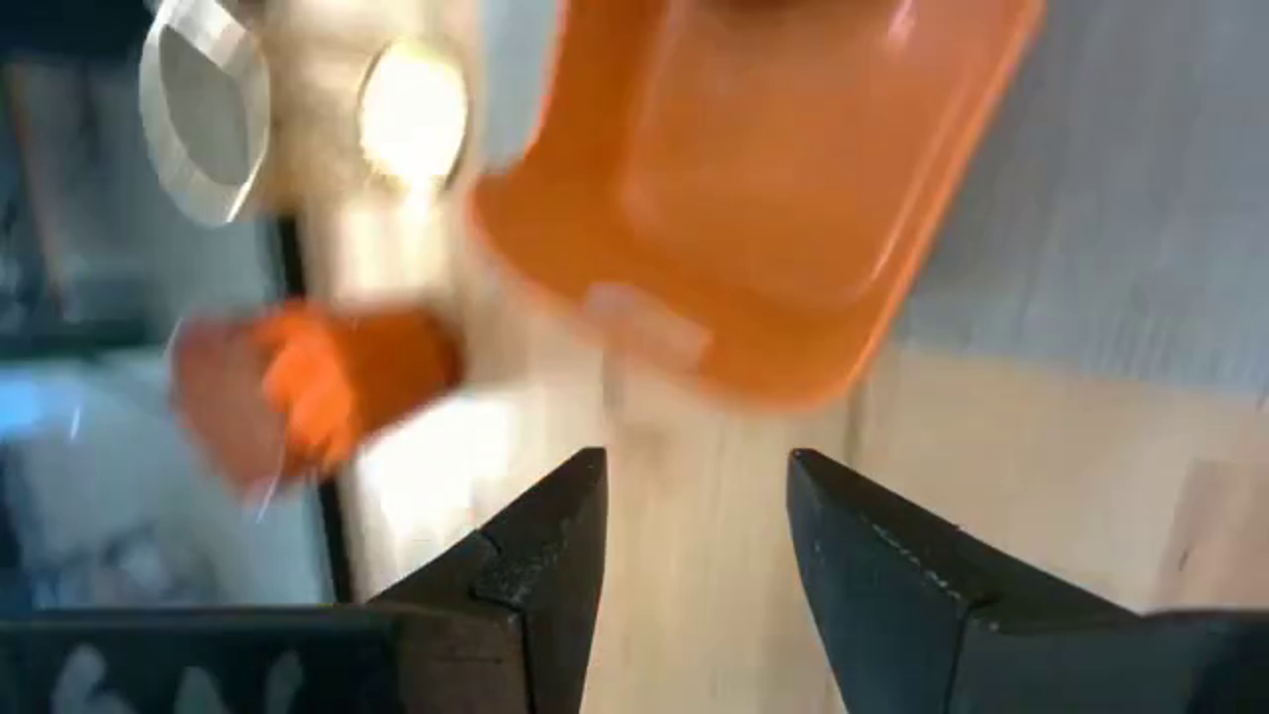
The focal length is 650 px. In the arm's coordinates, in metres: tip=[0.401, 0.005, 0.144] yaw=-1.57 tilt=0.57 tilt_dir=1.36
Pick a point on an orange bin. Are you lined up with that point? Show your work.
Orange bin: at (716, 207)
Going straight down, the gripper lands at: (819, 384)
Offset right in the picture ≈ -0.066 m
Offset up in the picture ≈ 0.045 m
Picture right, in the arm's axes = (cos(yaw), sin(yaw)) = (cos(-1.57), sin(-1.57)) = (0.001, -1.000)
Picture up, in the arm's axes = (-sin(yaw), cos(yaw)) = (1.000, 0.001)
Move = offset right × picture right + offset up × picture up = -0.066 × (0.001, -1.000) + 0.045 × (1.000, 0.001) = (0.045, 0.066) m
Goal = tip + move = (0.401, 0.005) + (0.045, 0.066) = (0.446, 0.071) m
Length of the move = √(0.045² + 0.066²) = 0.080 m
Lined up (within 0.02 m)? 0.080 ≥ 0.02, so no
